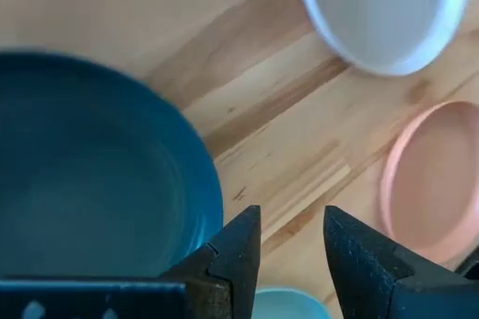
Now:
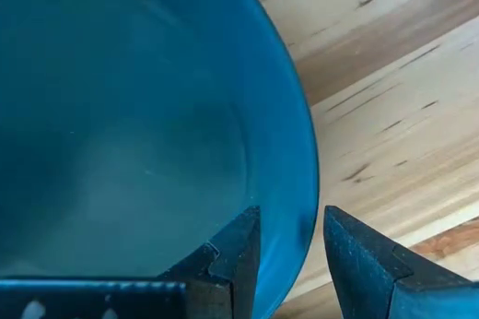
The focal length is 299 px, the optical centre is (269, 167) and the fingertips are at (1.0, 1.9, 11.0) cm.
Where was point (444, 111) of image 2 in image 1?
[278, 155]
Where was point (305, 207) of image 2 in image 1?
[215, 215]
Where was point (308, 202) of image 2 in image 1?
[217, 211]
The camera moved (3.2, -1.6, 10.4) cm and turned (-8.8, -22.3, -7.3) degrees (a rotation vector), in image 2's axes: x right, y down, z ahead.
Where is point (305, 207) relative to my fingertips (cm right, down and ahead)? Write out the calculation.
Match in image 1: (215, 215)
Lens distortion: small
Without the rotation = (215, 215) rotated by (8.8, 22.3, 7.3) degrees = (330, 169)
Parallax in y = 169 - 207 = -38 px
Pixels from centre = 169 - 167 = 2 px
Depth = (focal length · move down - pixels from centre · move ahead) / parallax = (299 · (-1.6) - 2 · 10.4) / (-38) = (-478.4 - 20.8) / (-38) = -499.2 / (-38) = 13.1 cm
Right of the camera = (x - centre x) · depth / focal length = (305 - 269) · 13.1 / 299 = 1.6 cm
Down from the camera = (y - centre y) · depth / focal length = (207 - 167) · 13.1 / 299 = 1.8 cm
From the fingertips = (right, down, depth) - fingertips = (1.6, 1.8, 13.1) - (1.0, 1.9, 11.0) = (0.6, -0.1, 2.1) cm
Between the fingers? no
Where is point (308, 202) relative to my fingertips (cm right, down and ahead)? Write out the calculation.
Match in image 1: (217, 211)
Lens distortion: small
Without the rotation = (217, 211) rotated by (8.8, 22.3, 7.3) degrees = (333, 165)
Parallax in y = 165 - 202 = -37 px
Pixels from centre = 165 - 167 = -2 px
Depth = (focal length · move down - pixels from centre · move ahead) / parallax = (299 · (-1.6) - (-2) · 10.4) / (-37) = (-478.4 - (-20.8)) / (-37) = -457.6 / (-37) = 12.4 cm
Right of the camera = (x - centre x) · depth / focal length = (308 - 269) · 12.4 / 299 = 1.6 cm
Down from the camera = (y - centre y) · depth / focal length = (202 - 167) · 12.4 / 299 = 1.5 cm
From the fingertips = (right, down, depth) - fingertips = (1.6, 1.5, 12.4) - (1.0, 1.9, 11.0) = (0.6, -0.4, 1.4) cm
Between the fingers? no
